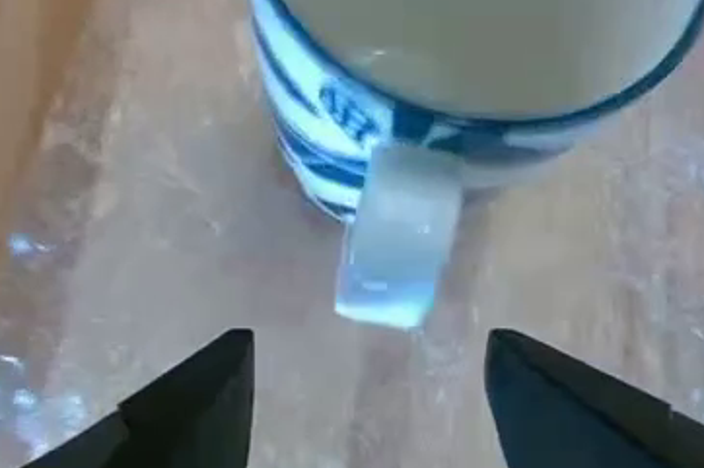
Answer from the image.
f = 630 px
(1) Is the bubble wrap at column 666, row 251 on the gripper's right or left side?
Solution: right
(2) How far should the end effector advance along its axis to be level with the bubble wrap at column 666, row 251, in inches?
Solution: 4.0in
